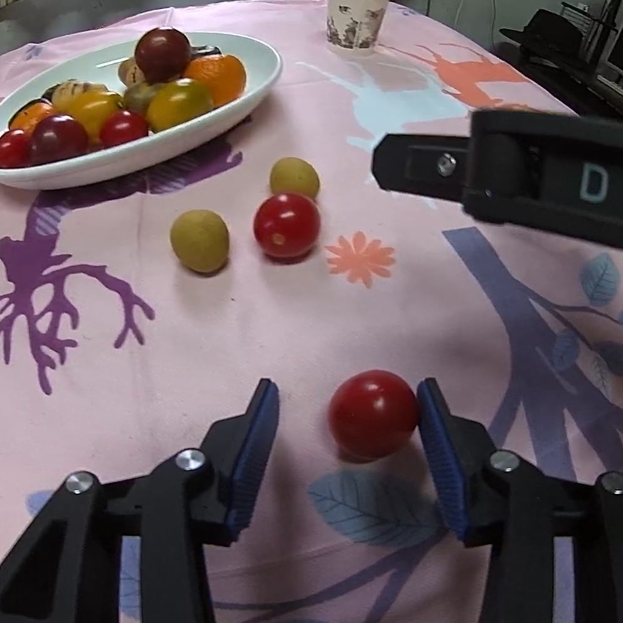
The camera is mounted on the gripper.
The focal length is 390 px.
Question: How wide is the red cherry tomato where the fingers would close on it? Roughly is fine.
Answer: That'd be about 1 inch.

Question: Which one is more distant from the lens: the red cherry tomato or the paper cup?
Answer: The paper cup lies farther out.

